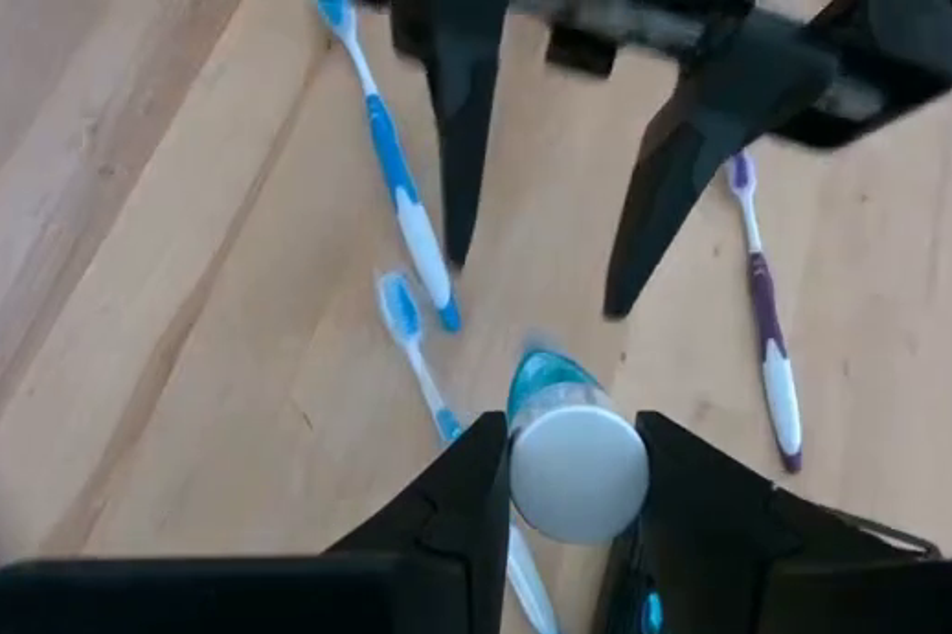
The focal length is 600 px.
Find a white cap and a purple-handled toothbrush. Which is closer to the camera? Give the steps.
White cap: at (576, 452), depth ≈ 9.0 cm
Purple-handled toothbrush: at (776, 364), depth ≈ 31.4 cm
Comparison: 9.0 < 31.4
Closer to the camera: white cap
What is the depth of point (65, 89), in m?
0.254
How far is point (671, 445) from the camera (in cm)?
8.8
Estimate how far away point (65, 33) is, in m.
0.259
